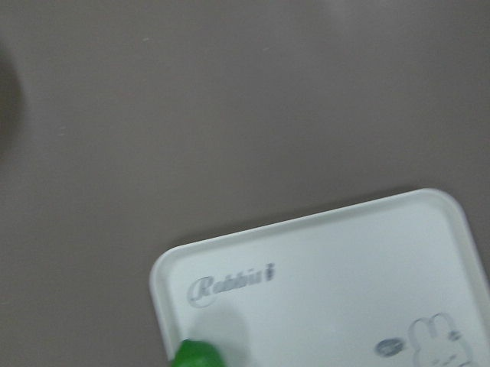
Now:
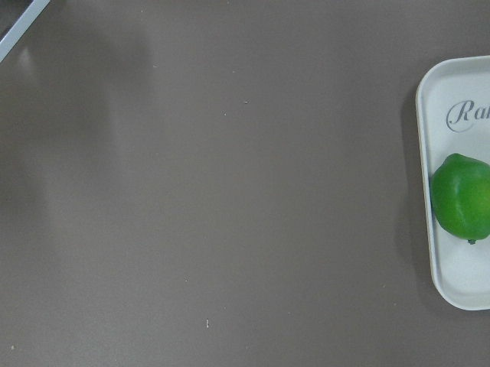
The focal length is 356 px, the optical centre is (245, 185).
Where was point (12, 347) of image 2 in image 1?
out of view
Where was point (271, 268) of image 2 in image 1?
out of view
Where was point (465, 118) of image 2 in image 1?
[207, 294]
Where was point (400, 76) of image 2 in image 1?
[143, 261]
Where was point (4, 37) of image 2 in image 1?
out of view
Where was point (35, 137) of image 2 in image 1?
out of view
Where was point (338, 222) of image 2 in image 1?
out of view
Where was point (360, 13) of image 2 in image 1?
[101, 208]
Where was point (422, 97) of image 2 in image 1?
[160, 279]
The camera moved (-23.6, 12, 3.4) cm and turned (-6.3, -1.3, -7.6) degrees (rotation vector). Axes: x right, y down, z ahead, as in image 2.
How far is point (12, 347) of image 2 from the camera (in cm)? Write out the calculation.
Match in image 1: out of view, so can't triangulate
Depth ≈ 33.1 cm
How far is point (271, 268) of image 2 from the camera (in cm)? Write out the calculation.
Match in image 1: out of view, so can't triangulate
Depth ≈ 32.4 cm
